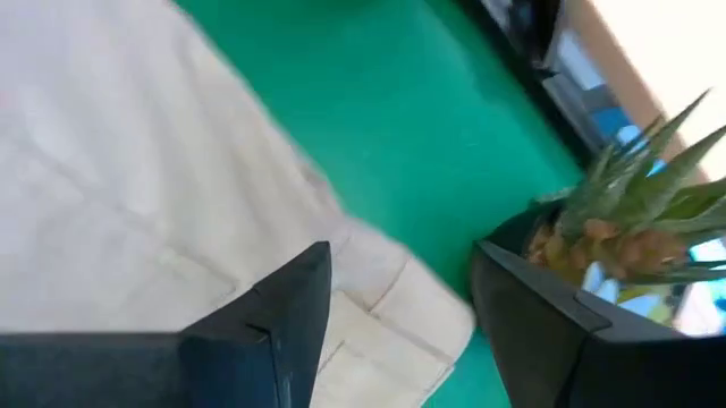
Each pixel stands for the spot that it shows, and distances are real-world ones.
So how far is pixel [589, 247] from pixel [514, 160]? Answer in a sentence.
It comes to 4.4 in.
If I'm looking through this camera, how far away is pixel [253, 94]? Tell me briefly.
Somewhere near 7.2 in.
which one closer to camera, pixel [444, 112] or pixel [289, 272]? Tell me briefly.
Should be pixel [289, 272].
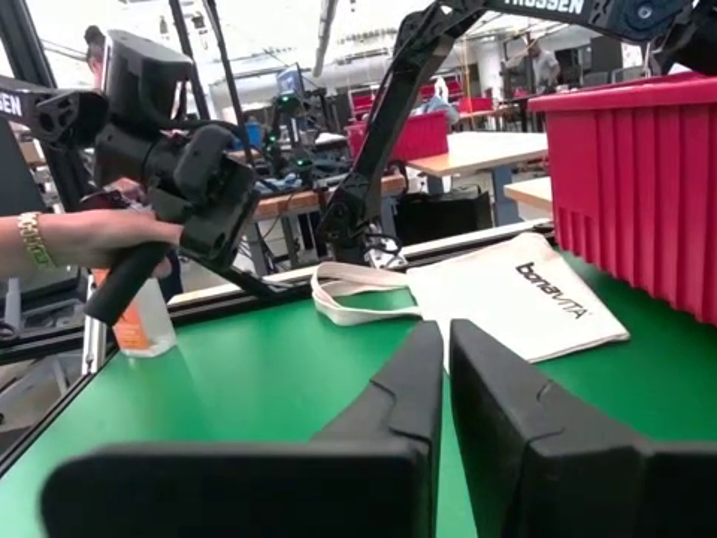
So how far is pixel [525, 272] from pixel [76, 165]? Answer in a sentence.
It comes to 25.9 in.
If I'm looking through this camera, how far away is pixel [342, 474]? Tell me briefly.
Somewhere near 1.4 in.
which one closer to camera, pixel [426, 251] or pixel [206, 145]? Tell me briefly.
Should be pixel [206, 145].
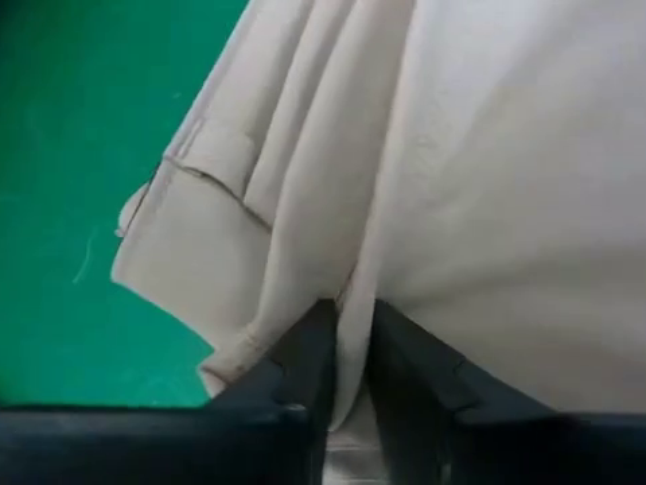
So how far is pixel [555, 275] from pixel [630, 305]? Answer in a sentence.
It comes to 0.7 in.
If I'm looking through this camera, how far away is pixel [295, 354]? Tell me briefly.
Somewhere near 2.9 in.
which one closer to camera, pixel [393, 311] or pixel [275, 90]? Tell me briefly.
Should be pixel [393, 311].
